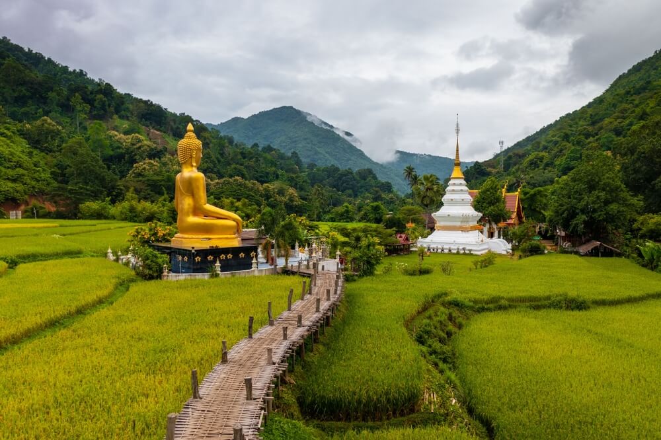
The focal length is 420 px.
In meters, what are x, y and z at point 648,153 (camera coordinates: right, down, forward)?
(30.68, -6.42, 40.22)

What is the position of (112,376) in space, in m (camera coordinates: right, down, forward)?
(-4.96, 3.56, 9.45)

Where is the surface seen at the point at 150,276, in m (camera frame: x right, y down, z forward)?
(-9.19, 2.88, 21.25)

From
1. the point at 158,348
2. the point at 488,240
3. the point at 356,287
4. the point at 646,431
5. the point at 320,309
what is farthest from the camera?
the point at 488,240

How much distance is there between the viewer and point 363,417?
32.9ft

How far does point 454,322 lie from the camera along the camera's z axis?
17.2m

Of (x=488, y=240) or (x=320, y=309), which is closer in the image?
(x=320, y=309)

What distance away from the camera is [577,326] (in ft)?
53.4

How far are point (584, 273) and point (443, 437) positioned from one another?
2226 centimetres

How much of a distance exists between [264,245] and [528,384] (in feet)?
60.0

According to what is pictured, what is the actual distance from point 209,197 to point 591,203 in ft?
158

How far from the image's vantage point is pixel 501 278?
24.9 m

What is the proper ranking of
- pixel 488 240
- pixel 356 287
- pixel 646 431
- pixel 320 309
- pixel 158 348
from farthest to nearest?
pixel 488 240
pixel 356 287
pixel 320 309
pixel 158 348
pixel 646 431

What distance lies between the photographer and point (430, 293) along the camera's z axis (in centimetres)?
1991

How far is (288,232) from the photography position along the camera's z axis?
24.5 m

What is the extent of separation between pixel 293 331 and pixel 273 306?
13.2ft

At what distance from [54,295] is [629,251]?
126ft

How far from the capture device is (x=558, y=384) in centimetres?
1083

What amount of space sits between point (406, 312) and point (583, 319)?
7.39 meters

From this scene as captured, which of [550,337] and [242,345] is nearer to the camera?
[242,345]

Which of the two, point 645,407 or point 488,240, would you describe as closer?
point 645,407

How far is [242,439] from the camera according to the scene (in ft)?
21.2

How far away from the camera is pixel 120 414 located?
25.8 ft
